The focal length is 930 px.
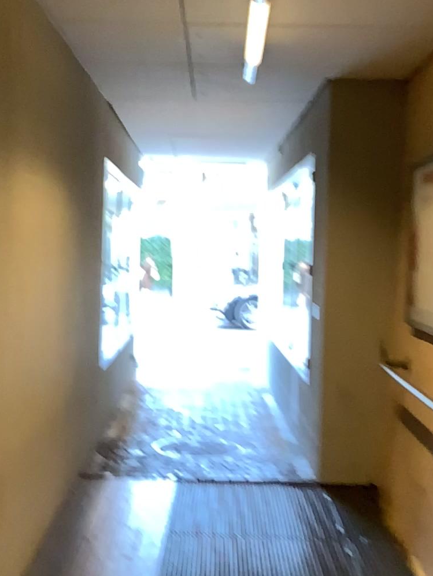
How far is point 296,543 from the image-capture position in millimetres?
4724

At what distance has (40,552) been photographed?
4449 millimetres

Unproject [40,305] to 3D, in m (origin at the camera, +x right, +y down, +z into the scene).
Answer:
(-0.86, 0.09, 4.51)

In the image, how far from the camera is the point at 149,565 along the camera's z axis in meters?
4.32

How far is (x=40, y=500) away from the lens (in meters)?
4.58

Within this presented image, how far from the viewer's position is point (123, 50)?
16.2 ft

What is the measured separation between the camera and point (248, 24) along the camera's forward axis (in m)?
4.29

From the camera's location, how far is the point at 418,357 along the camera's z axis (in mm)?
4882

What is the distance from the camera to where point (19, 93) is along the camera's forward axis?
3840 mm

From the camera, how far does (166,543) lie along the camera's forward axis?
15.1 feet
